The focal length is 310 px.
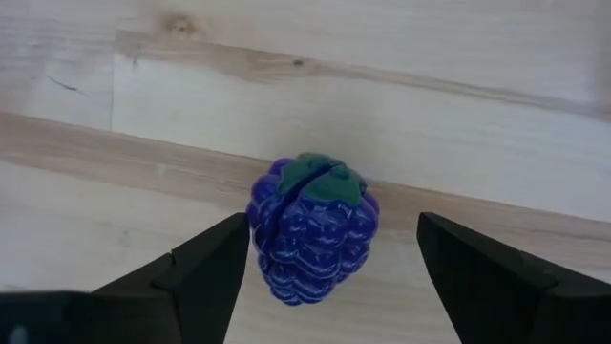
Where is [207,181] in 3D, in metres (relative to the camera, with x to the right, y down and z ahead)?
(-0.049, 0.003, 0.150)

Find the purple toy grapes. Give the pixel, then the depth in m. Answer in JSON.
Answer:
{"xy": [313, 227], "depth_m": 0.105}

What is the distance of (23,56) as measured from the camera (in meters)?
0.151

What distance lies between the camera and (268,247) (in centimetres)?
11.4

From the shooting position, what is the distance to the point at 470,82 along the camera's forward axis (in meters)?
0.129

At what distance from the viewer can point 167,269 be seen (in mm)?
65

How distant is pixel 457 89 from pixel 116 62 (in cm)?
15.6

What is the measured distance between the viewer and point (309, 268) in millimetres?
110

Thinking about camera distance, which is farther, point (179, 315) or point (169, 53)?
point (169, 53)

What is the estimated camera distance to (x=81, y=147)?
0.155m

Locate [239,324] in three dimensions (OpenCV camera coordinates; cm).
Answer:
(-3.6, 7.8, 16.1)

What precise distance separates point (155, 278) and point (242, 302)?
4.19 inches

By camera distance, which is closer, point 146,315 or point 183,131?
point 146,315

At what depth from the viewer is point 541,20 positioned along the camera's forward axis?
12.2 centimetres

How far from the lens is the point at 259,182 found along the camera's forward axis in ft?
0.389

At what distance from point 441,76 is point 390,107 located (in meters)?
0.024

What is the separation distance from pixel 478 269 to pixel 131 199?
0.155 meters
